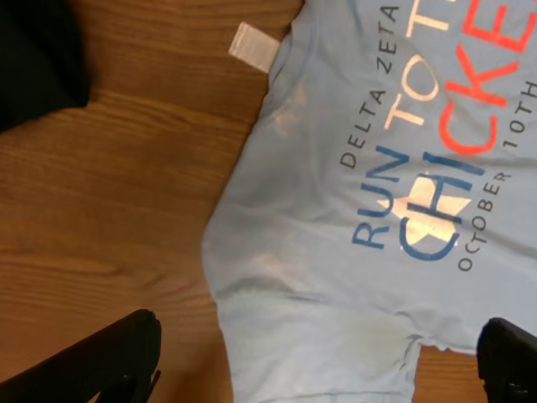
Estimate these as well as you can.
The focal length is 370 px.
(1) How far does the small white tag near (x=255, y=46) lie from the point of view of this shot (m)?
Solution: ~0.292 metres
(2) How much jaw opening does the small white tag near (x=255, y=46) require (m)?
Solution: ~0.035 metres
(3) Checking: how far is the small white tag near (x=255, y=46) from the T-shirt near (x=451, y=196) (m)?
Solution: ~0.216 metres
